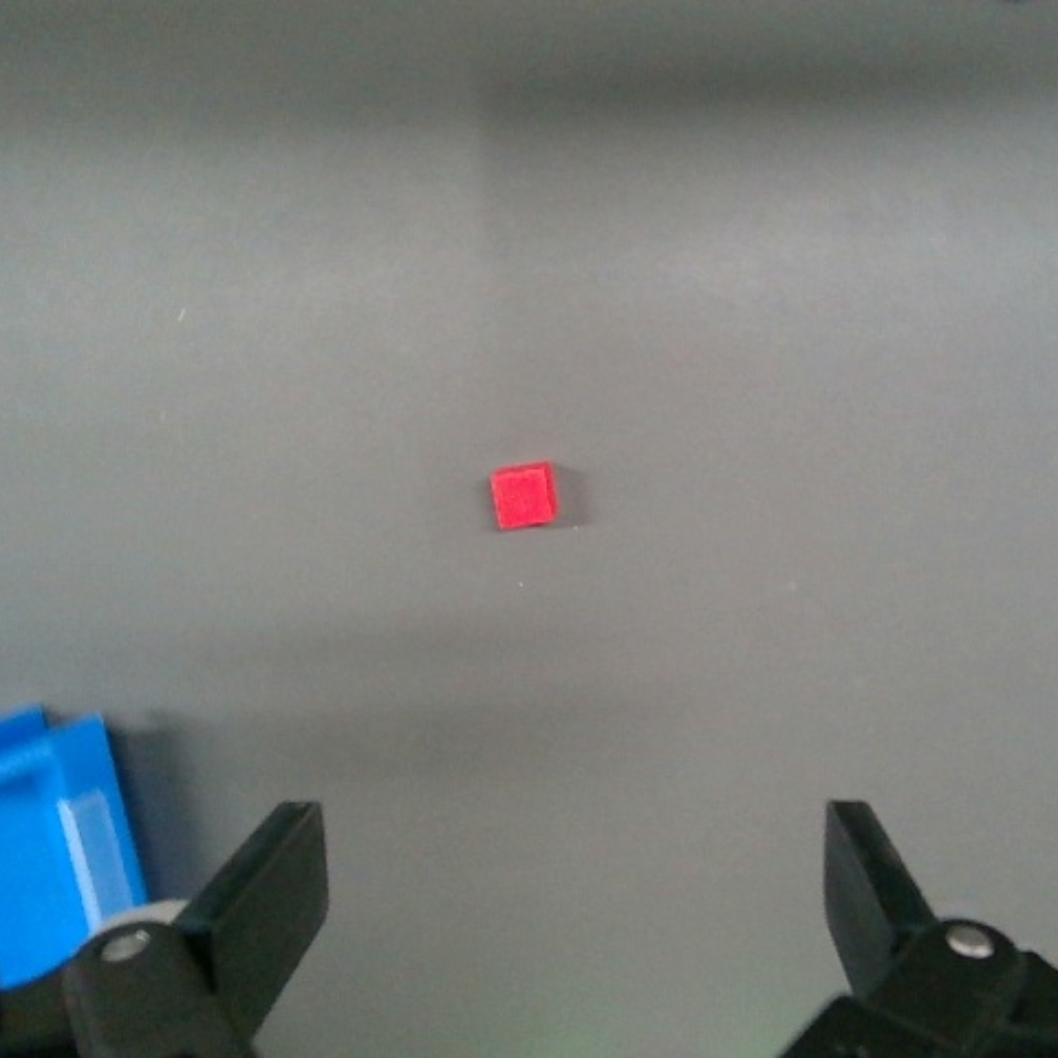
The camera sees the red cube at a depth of 55.7cm.
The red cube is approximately 3.9cm in width.
